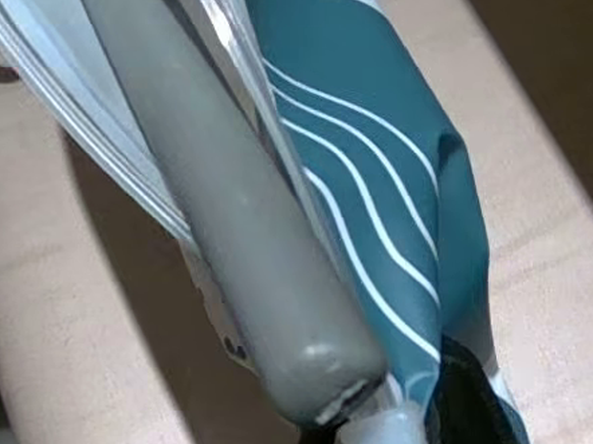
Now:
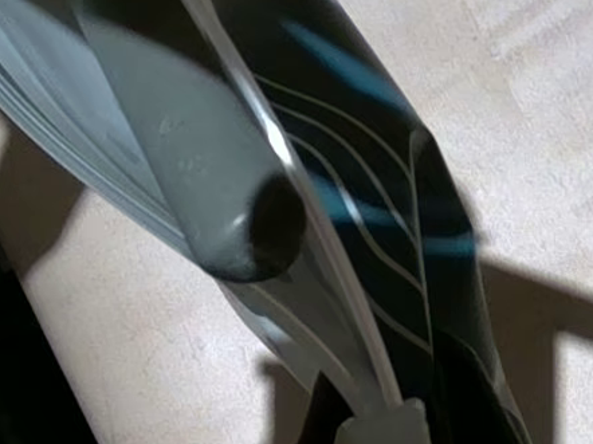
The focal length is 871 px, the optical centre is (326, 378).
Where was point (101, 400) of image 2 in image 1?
out of view
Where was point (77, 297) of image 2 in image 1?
out of view
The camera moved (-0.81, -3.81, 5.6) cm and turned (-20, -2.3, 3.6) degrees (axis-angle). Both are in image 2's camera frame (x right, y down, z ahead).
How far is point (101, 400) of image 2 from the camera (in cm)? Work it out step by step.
In image 1: out of view, so can't triangulate
Estimated depth ≈ 20.9 cm
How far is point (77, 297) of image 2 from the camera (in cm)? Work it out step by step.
In image 1: out of view, so can't triangulate
Estimated depth ≈ 20.8 cm
